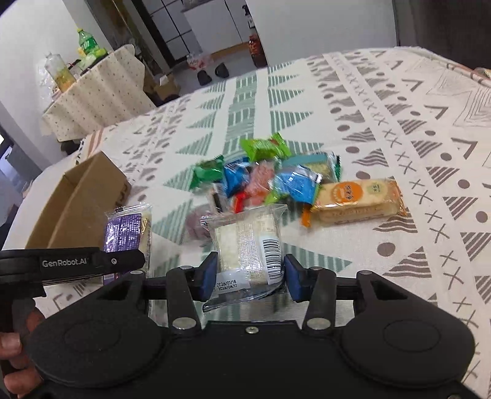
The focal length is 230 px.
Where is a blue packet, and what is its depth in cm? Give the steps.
Location: (236, 173)
Opposite edges: (223, 176), (249, 178)
Span in pixels = sqrt((249 - 223)^2 + (178 - 176)^2) = 26 px
Actual span ≈ 3.2 cm
Distance from the camera = focal length * actual span / span in pixels = 230 * 3.2 / 26 = 28.3 cm
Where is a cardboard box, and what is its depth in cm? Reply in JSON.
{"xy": [72, 219], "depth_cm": 24.5}
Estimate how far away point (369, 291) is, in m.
0.070
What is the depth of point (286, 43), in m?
1.191
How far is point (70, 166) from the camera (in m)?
0.681
